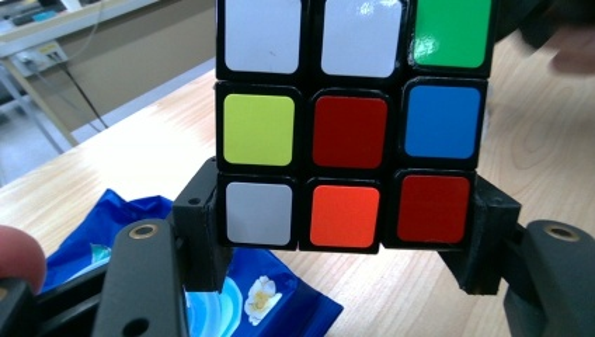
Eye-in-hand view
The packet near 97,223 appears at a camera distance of 0.22 metres.
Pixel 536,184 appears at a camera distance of 0.20 metres.
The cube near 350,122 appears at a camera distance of 0.07 metres.
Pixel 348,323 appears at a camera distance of 0.16 metres.
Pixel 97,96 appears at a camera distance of 1.36 metres.
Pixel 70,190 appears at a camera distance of 0.33 metres.
